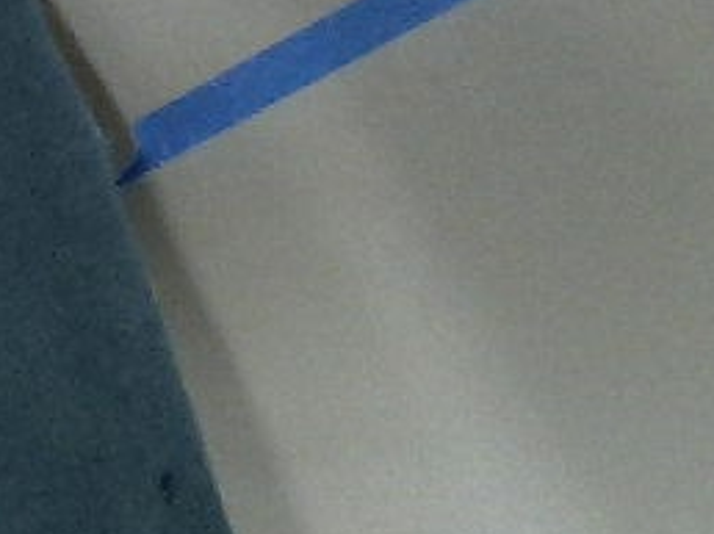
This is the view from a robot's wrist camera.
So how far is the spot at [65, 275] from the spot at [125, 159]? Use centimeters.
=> 5 cm
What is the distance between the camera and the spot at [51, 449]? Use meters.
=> 0.19 m
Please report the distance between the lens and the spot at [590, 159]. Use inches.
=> 9 in
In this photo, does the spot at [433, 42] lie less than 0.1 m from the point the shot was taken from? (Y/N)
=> N
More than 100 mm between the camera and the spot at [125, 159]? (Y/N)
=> Y
